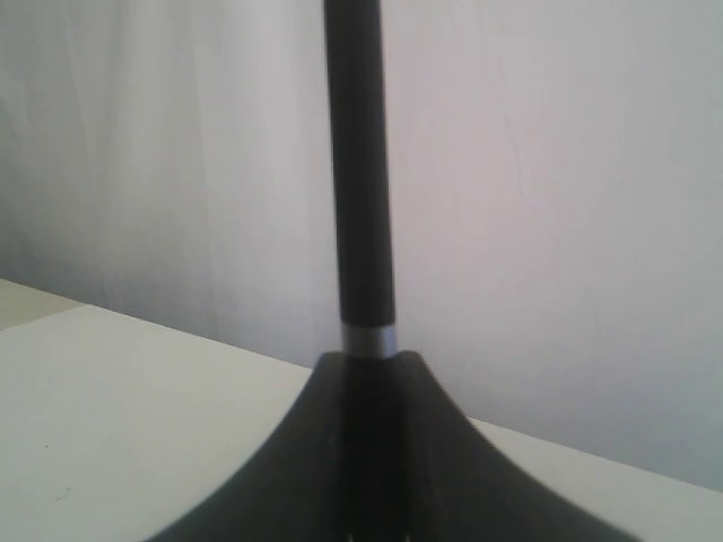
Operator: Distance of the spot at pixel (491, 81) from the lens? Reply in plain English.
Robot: 57.9 cm or so.
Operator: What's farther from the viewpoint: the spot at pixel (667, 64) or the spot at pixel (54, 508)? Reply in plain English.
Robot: It would be the spot at pixel (667, 64).
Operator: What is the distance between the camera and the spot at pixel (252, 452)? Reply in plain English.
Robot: Depth: 50.2 cm.
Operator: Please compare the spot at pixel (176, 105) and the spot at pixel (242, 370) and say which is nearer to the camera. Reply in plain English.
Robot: The closer one is the spot at pixel (242, 370).
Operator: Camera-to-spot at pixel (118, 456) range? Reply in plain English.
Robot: Somewhere near 49.4 cm.
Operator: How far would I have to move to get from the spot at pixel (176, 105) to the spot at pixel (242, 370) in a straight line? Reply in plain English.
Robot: Just about 40.0 cm.
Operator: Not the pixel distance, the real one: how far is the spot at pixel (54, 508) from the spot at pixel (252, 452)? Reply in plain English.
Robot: About 15.6 cm.
